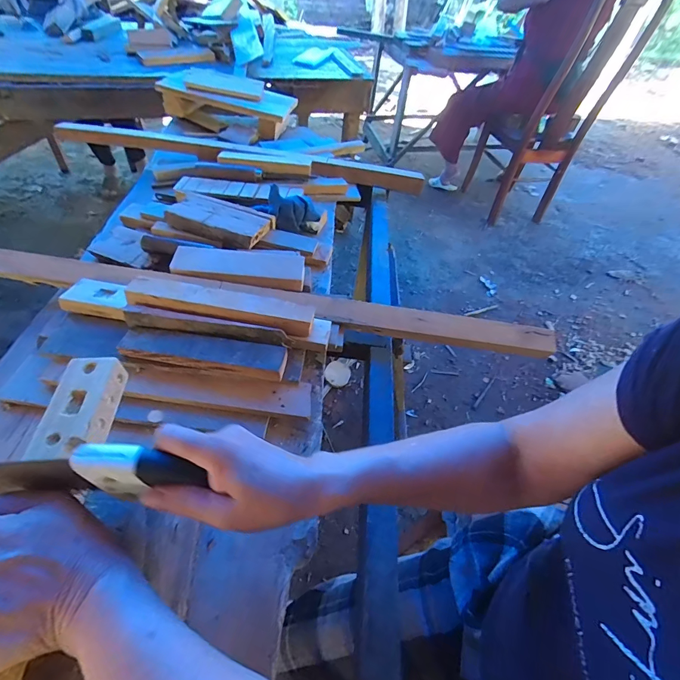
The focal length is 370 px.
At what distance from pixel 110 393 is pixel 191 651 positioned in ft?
0.755

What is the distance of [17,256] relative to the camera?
0.525 meters

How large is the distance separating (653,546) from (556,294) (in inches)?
69.88

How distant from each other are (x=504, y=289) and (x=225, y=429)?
1.690 meters

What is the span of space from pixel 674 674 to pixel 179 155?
3.260 feet

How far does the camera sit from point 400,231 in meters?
1.966

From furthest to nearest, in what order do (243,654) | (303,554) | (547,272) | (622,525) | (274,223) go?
1. (547,272)
2. (274,223)
3. (303,554)
4. (243,654)
5. (622,525)

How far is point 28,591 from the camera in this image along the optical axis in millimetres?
222

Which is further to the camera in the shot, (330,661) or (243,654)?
(330,661)

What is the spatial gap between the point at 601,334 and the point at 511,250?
62.0 cm

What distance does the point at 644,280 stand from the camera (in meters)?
1.836

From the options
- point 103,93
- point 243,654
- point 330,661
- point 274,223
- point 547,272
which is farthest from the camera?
point 547,272

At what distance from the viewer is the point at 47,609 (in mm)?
222

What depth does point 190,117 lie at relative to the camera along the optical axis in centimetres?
99.7

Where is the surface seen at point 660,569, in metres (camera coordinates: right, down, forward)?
(0.173, 0.123, 0.199)

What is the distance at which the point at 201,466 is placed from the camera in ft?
0.874

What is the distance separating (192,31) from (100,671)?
2.117 metres

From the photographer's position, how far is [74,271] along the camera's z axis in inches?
20.77

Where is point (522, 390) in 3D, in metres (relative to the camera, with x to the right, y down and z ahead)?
(0.664, 0.184, 1.349)

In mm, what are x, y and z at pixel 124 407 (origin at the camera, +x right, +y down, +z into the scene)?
(-254, 80, 436)

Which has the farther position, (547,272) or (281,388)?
(547,272)

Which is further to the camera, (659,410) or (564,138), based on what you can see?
(564,138)

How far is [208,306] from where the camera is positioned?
46.9 centimetres
